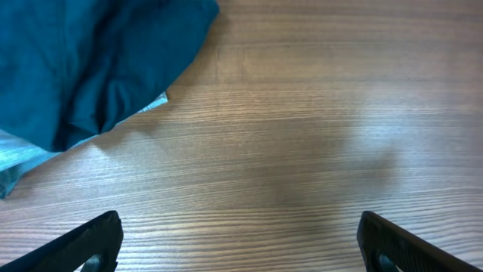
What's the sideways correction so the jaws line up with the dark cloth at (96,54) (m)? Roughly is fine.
In the left-right direction, the dark cloth is displaced from the claw by 0.13 meters left.
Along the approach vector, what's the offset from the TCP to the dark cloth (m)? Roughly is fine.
Only counting the approach direction, the dark cloth is forward of the fingertip plane by 0.16 meters.
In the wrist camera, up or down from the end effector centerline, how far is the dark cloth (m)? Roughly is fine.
Seen from the wrist camera, the dark cloth sits off the gripper axis vertically, at 0.04 meters up.
